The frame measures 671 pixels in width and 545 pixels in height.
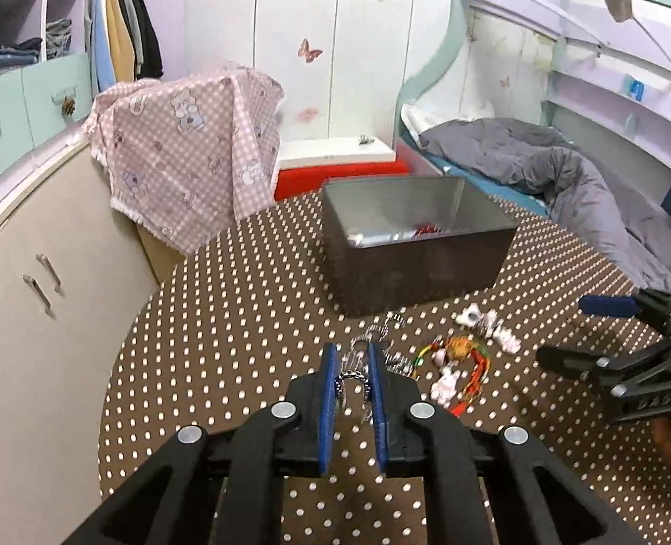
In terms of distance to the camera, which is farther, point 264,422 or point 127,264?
point 127,264

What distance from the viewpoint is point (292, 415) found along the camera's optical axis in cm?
7.3

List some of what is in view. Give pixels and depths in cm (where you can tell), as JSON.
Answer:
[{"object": "polka-dot table", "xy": [232, 327], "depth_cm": 21.7}, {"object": "beige cabinet", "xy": [19, 292]}, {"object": "silver bead chain", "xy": [352, 374]}]

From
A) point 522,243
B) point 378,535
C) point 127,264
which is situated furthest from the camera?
point 127,264

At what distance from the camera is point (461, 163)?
45.83 inches

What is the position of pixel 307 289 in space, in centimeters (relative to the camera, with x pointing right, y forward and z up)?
(-2.3, 24.9, -1.4)

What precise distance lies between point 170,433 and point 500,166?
130.5cm

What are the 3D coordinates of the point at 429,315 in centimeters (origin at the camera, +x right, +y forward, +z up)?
(7.3, 22.8, -3.3)

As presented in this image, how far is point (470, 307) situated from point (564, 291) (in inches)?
4.92

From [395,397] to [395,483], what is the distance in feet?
0.310

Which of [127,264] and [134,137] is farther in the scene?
[127,264]

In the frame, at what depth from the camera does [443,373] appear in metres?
0.183

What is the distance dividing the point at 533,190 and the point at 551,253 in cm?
95.2

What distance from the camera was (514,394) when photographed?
17.1cm

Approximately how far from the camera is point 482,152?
1143 mm

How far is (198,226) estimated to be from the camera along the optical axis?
2.978 feet

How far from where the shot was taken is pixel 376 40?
1.222 m

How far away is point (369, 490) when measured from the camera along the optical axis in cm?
13.2
